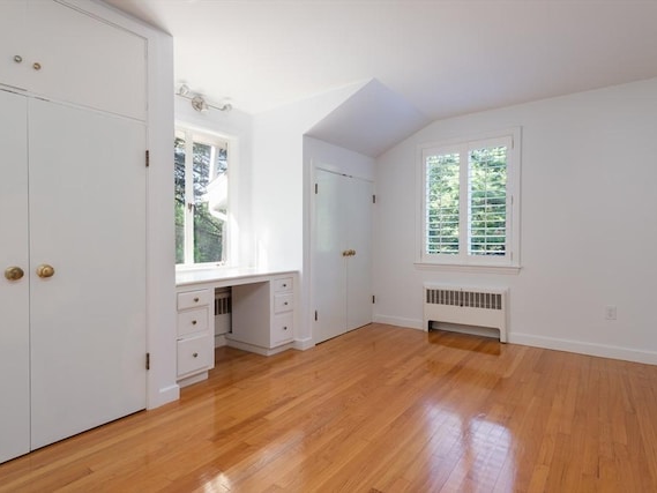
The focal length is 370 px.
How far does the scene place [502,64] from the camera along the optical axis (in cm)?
293

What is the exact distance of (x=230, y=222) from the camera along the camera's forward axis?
13.0 ft

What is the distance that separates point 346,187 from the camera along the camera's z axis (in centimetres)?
426

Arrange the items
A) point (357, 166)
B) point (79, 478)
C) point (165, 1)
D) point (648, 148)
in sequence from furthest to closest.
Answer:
1. point (357, 166)
2. point (648, 148)
3. point (165, 1)
4. point (79, 478)

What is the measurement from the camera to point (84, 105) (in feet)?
6.80

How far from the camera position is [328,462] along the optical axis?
181 centimetres

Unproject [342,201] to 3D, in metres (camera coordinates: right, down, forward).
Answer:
(0.16, -0.51, 4.19)

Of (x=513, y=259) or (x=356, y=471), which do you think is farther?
(x=513, y=259)

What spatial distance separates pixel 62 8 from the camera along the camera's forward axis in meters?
1.96

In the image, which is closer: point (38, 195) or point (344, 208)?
point (38, 195)

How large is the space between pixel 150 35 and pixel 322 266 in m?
2.45

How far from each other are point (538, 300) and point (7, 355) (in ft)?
13.7

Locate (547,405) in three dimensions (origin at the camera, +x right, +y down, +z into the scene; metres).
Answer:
(1.44, 1.04, 2.41)

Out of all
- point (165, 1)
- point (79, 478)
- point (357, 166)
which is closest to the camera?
point (79, 478)

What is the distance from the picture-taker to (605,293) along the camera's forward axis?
3.40 metres

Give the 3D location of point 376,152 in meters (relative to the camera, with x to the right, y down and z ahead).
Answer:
(0.61, -1.17, 4.62)

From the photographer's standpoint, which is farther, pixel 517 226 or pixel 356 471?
pixel 517 226

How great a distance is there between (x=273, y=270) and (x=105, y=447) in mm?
1946

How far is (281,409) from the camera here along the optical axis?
7.78ft

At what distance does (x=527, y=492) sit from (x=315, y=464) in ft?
3.08

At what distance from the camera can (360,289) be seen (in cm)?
455

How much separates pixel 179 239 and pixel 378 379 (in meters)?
2.21

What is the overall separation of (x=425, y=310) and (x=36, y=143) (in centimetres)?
380
